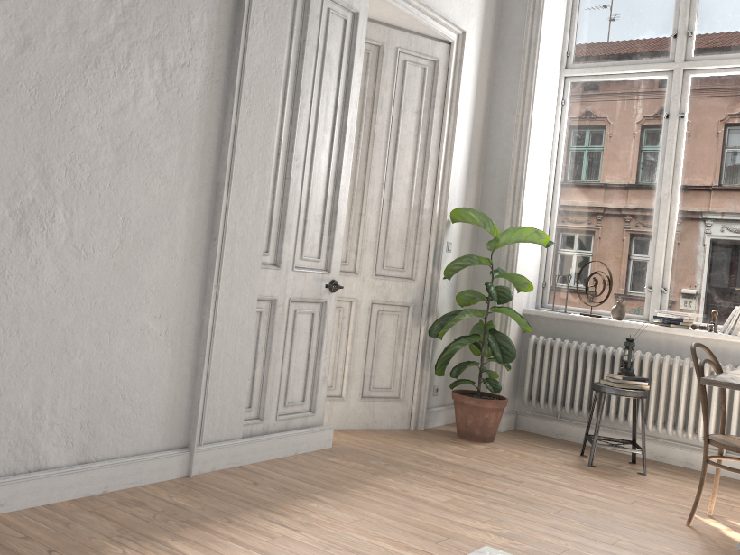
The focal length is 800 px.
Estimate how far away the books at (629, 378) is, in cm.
534.3
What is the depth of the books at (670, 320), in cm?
570.1
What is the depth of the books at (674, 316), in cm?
569.1
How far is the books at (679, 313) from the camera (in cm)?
569.5
